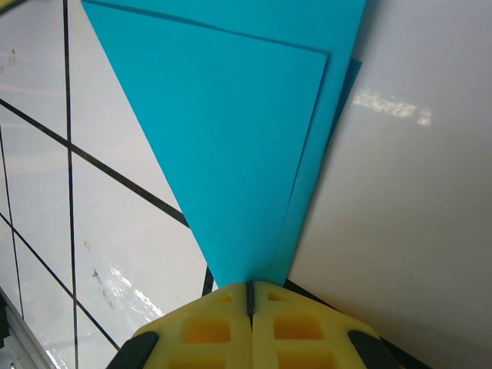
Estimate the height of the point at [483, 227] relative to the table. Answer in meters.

0.000 m.

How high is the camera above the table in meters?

0.068 m.

